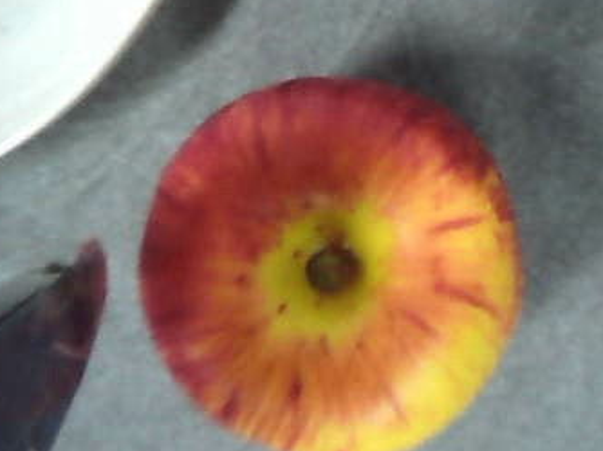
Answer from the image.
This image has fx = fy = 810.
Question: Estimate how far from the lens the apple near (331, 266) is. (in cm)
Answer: ~13.8 cm.

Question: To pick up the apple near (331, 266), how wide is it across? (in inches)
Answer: ~2.6 in.

